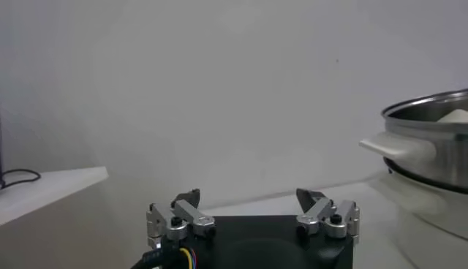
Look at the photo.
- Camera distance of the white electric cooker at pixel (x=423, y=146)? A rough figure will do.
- Roughly 26 centimeters
